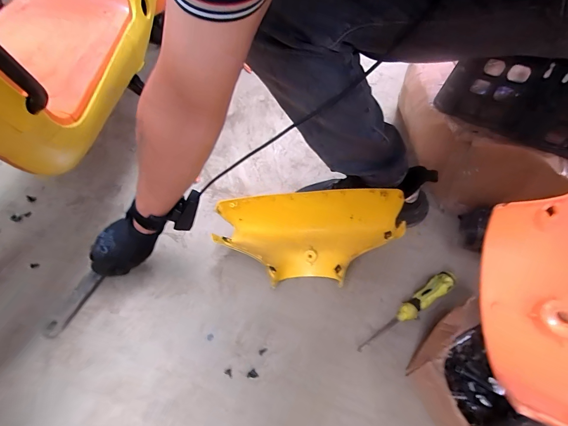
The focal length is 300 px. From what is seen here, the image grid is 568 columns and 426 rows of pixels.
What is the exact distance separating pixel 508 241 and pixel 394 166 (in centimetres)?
31.1

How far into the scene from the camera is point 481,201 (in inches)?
21.36

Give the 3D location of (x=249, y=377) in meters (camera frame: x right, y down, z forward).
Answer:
(-0.052, 0.247, 0.451)

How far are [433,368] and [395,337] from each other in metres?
0.106

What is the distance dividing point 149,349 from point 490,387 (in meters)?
0.507

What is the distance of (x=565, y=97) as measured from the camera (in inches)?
16.76

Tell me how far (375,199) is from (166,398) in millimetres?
440

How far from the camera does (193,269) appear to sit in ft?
1.871

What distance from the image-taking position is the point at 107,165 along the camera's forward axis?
0.775 metres

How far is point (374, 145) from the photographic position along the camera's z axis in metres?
0.450

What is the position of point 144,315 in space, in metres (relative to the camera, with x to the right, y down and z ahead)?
(-0.241, 0.178, 0.521)

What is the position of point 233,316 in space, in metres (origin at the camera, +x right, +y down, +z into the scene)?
(-0.086, 0.175, 0.508)

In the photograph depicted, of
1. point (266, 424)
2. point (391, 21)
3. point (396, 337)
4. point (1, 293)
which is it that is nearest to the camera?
point (391, 21)

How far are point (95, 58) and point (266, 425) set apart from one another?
67.9 centimetres

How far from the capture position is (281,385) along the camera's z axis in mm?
444

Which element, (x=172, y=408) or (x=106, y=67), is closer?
(x=172, y=408)

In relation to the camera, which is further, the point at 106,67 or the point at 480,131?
the point at 106,67

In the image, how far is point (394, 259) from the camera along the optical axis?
1.871 ft

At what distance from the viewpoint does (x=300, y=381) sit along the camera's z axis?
1.466ft

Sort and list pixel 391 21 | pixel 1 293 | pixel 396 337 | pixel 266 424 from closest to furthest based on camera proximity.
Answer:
pixel 391 21, pixel 266 424, pixel 396 337, pixel 1 293

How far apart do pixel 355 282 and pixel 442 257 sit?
17.8 cm

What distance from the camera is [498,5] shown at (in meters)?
0.325

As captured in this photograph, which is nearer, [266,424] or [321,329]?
[266,424]
